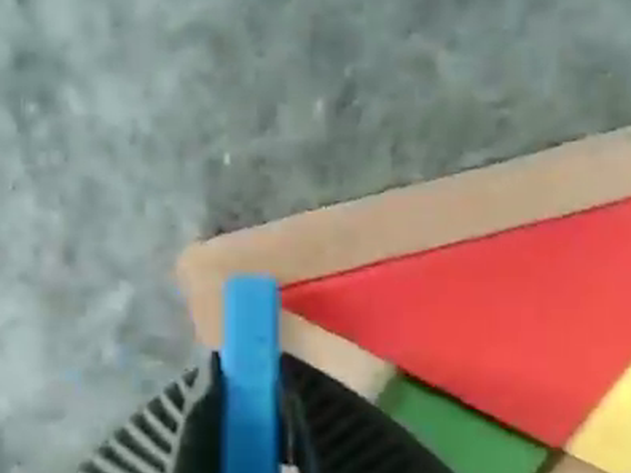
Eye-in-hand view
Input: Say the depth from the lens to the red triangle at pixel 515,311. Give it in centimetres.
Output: approximately 12.6 cm
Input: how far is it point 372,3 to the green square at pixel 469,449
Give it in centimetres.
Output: approximately 8.1 cm
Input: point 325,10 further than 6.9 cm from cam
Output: yes
